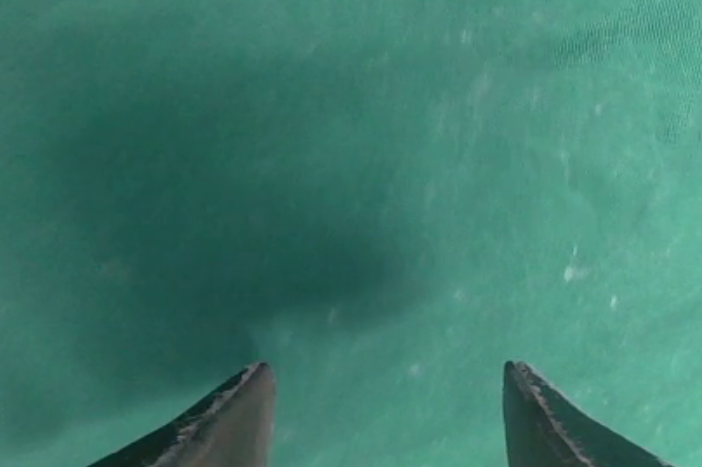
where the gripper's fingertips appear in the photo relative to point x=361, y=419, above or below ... above
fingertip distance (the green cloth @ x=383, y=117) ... 5 centimetres
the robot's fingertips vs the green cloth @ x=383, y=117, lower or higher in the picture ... lower
